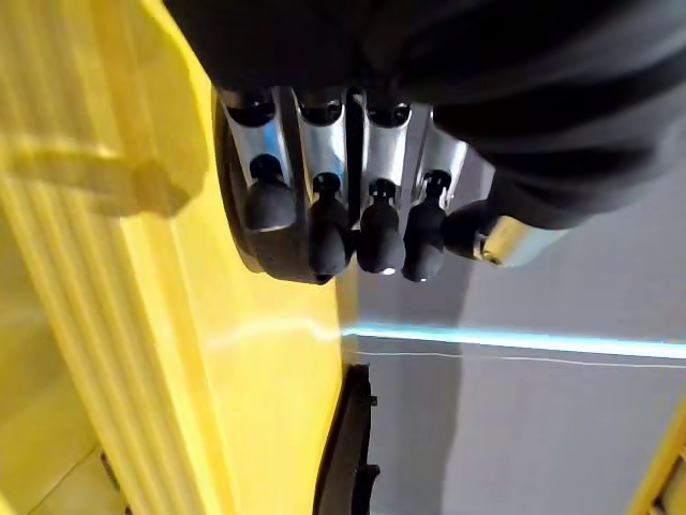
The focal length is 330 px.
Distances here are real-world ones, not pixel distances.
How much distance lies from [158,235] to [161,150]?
0.096ft

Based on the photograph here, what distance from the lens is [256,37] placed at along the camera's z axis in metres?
0.07

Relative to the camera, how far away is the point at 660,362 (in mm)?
831

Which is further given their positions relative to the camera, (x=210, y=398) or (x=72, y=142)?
(x=210, y=398)

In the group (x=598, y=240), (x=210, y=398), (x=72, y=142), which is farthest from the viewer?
(x=598, y=240)

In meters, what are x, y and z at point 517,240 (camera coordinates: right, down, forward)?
(0.048, -0.011, 0.098)

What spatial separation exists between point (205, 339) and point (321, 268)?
67 millimetres

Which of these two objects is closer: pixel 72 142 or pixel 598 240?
pixel 72 142

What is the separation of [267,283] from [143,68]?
11.8 cm

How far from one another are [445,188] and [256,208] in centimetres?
6.8

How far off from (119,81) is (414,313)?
33.56 inches

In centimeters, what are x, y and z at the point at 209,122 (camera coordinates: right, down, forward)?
(-5.8, -6.3, 13.8)

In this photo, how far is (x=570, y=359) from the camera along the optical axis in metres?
0.87

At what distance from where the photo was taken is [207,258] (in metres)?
0.14

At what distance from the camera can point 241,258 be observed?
16.8 centimetres

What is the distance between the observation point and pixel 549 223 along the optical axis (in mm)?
88

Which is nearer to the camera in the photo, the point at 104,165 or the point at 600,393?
the point at 104,165

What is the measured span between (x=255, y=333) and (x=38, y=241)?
0.333 ft

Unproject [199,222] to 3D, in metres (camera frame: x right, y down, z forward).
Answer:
(-0.061, -0.022, 0.135)

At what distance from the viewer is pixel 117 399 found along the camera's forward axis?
139 mm

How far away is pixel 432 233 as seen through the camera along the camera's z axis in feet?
0.40

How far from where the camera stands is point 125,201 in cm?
11.2

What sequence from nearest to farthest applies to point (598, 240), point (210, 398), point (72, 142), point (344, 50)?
point (344, 50) → point (72, 142) → point (210, 398) → point (598, 240)
